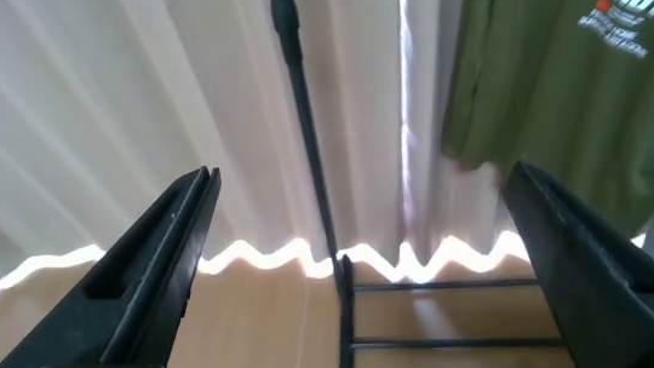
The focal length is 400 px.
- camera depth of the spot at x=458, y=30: 26.5 in
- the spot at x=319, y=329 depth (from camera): 42.1 in
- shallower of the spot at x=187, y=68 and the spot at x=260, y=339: The spot at x=187, y=68
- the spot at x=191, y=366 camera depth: 41.6 in
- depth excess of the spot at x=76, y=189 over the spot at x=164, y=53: 12.0 in
